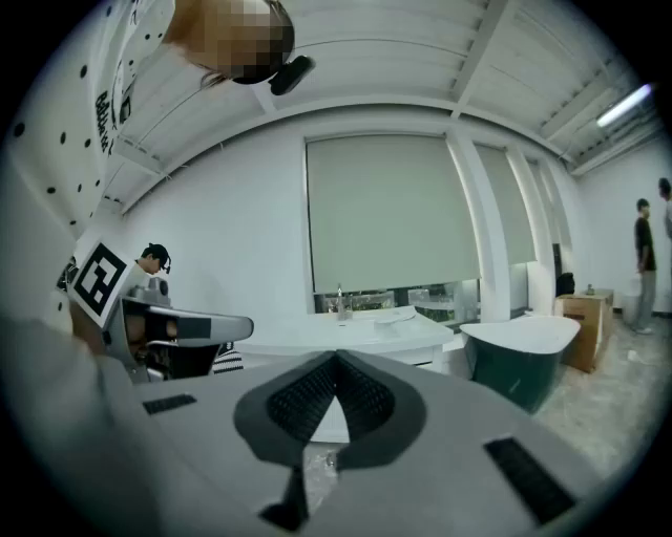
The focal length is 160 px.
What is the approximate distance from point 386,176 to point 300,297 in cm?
128.4

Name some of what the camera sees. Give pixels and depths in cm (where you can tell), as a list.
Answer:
- dark-sided tub (522,363)
- closed roller blind (387,211): 126.3 cm

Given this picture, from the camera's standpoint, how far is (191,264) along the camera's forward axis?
1.229m

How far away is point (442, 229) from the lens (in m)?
1.215

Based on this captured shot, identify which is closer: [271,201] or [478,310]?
[271,201]

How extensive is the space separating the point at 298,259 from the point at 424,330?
920 millimetres

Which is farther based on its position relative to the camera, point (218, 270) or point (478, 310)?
point (478, 310)

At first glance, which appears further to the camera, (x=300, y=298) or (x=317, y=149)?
(x=317, y=149)

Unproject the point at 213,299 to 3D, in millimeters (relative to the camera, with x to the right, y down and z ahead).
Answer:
(-1107, 239, 1189)

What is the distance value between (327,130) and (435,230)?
144.1 cm

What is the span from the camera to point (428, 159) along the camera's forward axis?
4.075 feet

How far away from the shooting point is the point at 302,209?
3.973 feet

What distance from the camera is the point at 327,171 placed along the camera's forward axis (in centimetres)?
132.3

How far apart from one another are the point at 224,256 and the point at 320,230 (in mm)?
876

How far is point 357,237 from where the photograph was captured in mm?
1279

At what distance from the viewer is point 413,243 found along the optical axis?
123.5 centimetres

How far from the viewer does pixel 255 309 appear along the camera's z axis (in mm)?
1148

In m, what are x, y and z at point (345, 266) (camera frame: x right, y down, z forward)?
(0.067, -0.047, 1.279)
